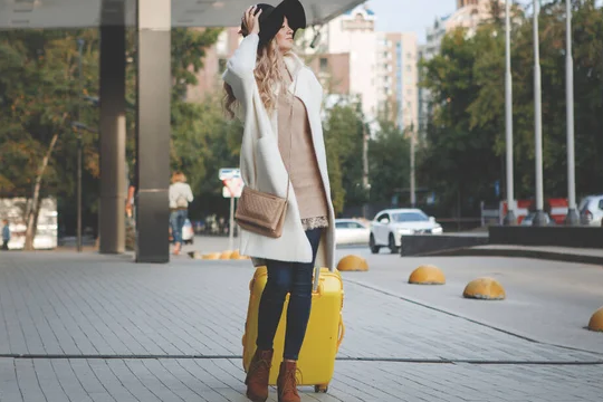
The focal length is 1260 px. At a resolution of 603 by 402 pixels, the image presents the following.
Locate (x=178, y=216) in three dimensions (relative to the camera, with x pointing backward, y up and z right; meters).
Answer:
(-26.39, -0.32, -2.59)

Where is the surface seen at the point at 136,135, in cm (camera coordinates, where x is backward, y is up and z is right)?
(-1964, 102, -257)

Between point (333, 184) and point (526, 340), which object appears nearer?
point (526, 340)

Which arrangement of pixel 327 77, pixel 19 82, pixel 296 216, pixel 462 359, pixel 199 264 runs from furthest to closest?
pixel 327 77, pixel 19 82, pixel 199 264, pixel 462 359, pixel 296 216

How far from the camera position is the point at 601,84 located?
43688mm

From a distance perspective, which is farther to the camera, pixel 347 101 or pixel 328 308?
pixel 347 101

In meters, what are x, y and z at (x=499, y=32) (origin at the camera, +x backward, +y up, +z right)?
(-63.62, 8.49, 10.02)

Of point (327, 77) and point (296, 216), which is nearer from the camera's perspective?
point (296, 216)

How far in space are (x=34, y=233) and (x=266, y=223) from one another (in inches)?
1691

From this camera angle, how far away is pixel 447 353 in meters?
8.78

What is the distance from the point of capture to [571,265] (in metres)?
21.8

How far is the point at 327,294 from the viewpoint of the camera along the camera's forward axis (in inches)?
256

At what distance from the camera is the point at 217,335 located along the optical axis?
9.53 meters

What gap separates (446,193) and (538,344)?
193ft

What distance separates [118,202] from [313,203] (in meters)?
20.8

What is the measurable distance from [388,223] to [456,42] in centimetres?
2567

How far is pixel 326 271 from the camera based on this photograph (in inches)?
258

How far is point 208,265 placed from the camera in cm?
1964

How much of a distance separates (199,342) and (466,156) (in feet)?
191

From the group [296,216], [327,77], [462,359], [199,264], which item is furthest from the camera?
[327,77]

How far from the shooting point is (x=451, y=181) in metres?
67.1

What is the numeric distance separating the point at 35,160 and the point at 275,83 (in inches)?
1584

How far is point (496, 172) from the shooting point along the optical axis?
65.6 m
